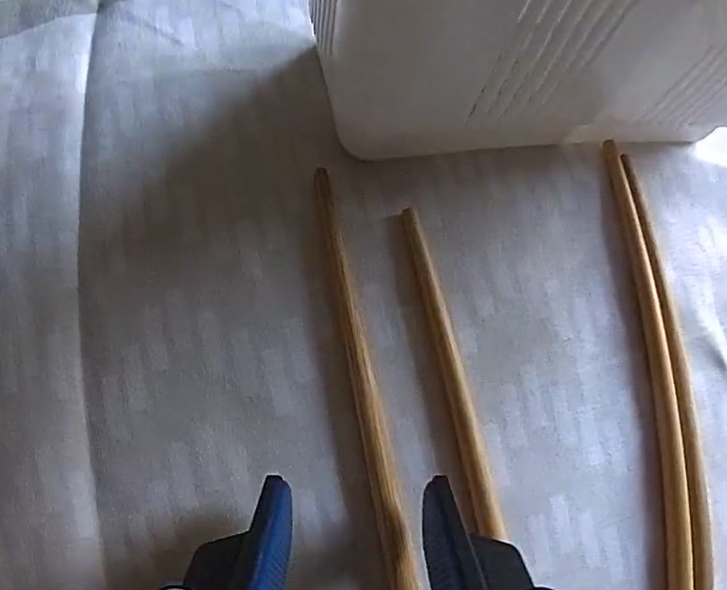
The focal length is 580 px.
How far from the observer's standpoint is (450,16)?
0.099 m

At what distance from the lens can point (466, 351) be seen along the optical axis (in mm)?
146

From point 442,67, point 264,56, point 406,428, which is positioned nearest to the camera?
point 442,67

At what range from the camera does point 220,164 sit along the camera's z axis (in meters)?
0.153

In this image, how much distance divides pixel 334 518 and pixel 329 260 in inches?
2.53

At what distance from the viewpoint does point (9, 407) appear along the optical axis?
0.422 ft

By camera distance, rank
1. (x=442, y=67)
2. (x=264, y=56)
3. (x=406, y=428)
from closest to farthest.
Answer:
1. (x=442, y=67)
2. (x=406, y=428)
3. (x=264, y=56)

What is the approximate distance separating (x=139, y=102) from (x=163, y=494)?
0.361 ft

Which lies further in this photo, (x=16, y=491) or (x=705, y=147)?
(x=705, y=147)

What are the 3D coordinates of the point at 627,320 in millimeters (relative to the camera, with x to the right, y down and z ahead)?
(75, 6, 155)

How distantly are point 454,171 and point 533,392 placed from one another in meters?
0.064

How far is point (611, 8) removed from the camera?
98mm

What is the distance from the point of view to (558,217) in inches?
6.30

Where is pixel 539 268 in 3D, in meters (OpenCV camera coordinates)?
(0.048, -0.008, 0.155)

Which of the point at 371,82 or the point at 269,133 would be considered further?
the point at 269,133

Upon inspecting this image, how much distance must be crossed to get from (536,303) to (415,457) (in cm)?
5.3

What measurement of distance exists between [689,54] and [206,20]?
5.51 inches

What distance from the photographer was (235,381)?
0.452ft

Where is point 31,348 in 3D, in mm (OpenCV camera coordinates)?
(-86, 12, 134)

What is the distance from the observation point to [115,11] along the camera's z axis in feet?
0.541

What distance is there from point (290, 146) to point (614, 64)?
0.087 m

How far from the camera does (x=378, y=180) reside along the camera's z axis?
0.514ft

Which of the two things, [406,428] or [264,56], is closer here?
[406,428]
